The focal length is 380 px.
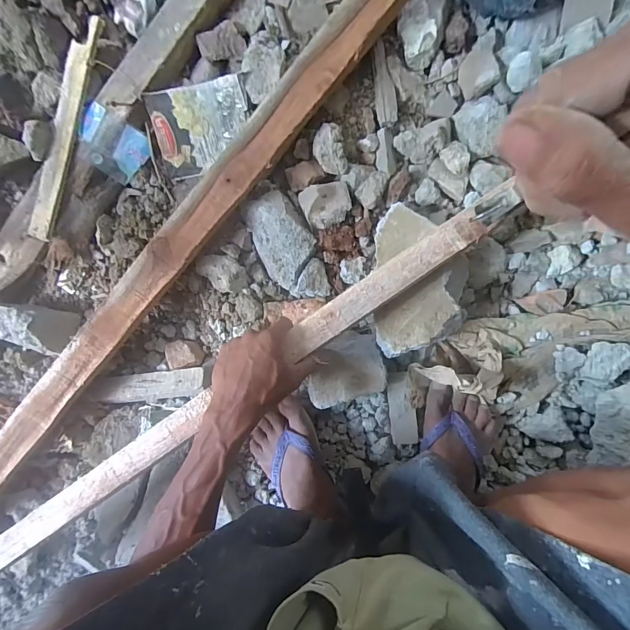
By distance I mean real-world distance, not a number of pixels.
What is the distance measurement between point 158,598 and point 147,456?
283 millimetres

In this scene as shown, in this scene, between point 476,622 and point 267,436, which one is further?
point 267,436

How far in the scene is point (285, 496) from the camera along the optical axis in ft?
1.794

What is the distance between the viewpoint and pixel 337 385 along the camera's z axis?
1.790 feet

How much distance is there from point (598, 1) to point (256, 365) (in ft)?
2.161

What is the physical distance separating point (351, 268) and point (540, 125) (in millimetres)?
441

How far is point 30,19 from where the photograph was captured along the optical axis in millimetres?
530

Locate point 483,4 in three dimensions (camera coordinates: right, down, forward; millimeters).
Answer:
(220, -398, 548)

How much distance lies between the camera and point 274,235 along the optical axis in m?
0.553

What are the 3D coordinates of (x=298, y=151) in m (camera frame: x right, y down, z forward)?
(-0.024, -0.232, 0.586)

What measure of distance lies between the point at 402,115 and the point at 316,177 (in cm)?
15.6

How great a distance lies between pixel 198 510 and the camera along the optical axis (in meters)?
0.367

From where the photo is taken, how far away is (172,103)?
0.552 m

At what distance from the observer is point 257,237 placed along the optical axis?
57.5 cm

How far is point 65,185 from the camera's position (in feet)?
1.878

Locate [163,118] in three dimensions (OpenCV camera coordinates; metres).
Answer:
(-0.208, -0.262, 0.554)

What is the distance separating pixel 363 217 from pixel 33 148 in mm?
470

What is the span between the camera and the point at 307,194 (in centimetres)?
55.7

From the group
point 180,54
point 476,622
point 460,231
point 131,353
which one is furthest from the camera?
point 131,353

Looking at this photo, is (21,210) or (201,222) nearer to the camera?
(201,222)

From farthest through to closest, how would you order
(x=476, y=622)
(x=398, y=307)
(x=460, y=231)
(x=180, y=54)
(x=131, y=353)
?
(x=131, y=353)
(x=180, y=54)
(x=398, y=307)
(x=460, y=231)
(x=476, y=622)

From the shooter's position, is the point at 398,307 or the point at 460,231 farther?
the point at 398,307

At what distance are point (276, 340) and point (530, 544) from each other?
0.301 m
